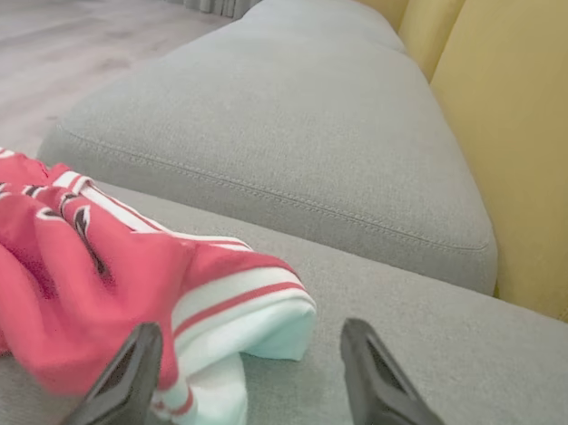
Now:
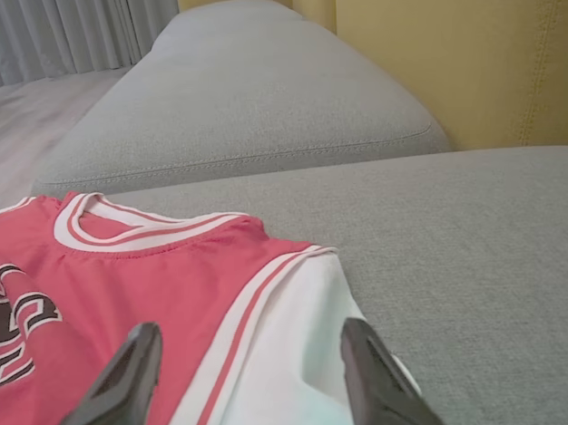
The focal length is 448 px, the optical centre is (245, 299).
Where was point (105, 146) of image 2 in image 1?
[146, 118]
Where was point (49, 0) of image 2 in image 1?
out of view
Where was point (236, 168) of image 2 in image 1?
[271, 204]
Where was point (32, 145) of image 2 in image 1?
[89, 56]
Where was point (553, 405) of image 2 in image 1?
out of view
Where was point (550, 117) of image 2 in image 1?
out of view
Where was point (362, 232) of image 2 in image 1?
hidden
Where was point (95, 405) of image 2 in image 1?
on the gripper
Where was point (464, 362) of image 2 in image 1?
out of view
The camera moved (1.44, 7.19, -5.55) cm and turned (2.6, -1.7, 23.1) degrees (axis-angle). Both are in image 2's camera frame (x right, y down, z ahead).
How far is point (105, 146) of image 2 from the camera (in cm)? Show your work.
Match in image 1: (146, 118)
Lens distortion: small
With the camera's turn undone = (146, 118) rotated by (-2.6, 1.7, -23.1) degrees = (103, 191)
Shift in y = 191 - 146 = 45 px
Pixels from centre = 191 - 299 = -108 px
Depth = (focal length * move down - pixels from centre * move ahead) / shift = (448 * 7.19 - (-108) * (-5.55)) / 45 = (3221.12 - 599.4) / 45 = 2621.72 / 45 = 58.3 cm
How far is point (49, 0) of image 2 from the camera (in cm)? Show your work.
Match in image 1: out of view, so can't triangulate
Estimated depth: about 305.4 cm
